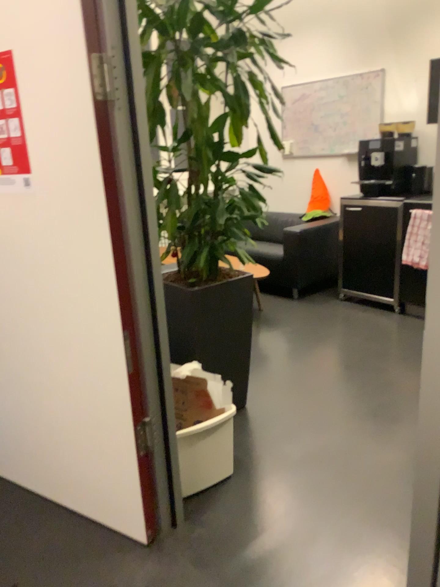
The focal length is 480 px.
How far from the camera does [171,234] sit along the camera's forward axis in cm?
219

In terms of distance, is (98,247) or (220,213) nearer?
(98,247)

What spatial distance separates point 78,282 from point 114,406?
1.43 ft

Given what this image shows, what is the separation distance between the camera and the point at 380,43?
4.11m

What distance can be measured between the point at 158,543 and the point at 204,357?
866 millimetres

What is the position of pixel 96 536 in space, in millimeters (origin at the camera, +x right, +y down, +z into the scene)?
(-453, 920, 1777)

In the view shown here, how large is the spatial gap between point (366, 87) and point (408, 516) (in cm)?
367

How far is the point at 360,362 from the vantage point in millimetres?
3061

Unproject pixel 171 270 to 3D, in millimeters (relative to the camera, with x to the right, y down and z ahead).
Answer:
(-221, -77, 2264)

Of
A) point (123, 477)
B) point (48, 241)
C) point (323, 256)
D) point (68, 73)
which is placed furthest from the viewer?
point (323, 256)

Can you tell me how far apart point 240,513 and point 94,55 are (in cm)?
164

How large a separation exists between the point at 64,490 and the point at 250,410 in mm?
1017

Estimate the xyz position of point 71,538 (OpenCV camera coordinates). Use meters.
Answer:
(-0.54, 0.93, 1.77)

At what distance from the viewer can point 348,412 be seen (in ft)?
8.19

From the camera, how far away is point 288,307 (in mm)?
4148

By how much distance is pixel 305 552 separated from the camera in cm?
164

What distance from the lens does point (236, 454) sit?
2195 mm

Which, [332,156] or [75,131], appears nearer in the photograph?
[75,131]

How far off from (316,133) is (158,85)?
298cm

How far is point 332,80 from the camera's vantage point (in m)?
4.52

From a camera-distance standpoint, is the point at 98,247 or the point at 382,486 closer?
the point at 98,247

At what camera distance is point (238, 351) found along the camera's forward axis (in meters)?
2.48

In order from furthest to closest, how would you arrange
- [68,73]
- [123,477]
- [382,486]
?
[382,486]
[123,477]
[68,73]
